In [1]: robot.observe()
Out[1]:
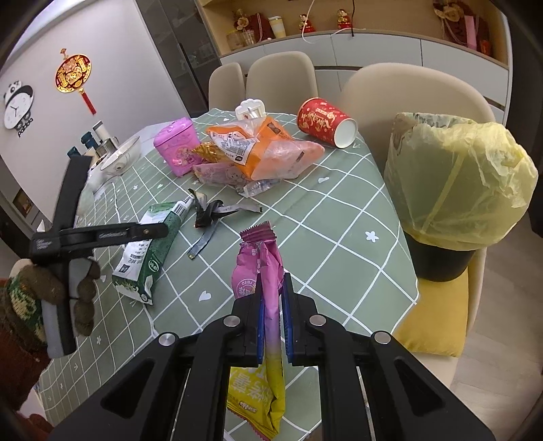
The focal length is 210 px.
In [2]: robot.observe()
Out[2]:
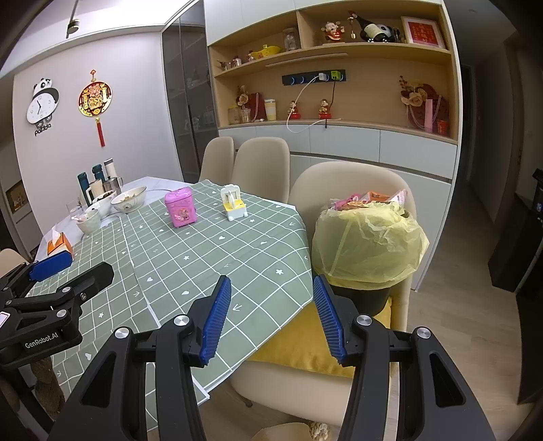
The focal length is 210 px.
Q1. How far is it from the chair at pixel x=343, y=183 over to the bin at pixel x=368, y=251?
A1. 278 mm.

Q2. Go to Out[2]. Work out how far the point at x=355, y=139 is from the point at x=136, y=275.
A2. 1116 mm.

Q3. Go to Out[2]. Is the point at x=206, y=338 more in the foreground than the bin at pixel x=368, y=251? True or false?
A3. True.

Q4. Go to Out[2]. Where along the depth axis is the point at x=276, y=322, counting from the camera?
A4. 302 mm.

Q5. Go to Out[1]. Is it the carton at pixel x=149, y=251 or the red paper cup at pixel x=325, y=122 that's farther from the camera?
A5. The red paper cup.

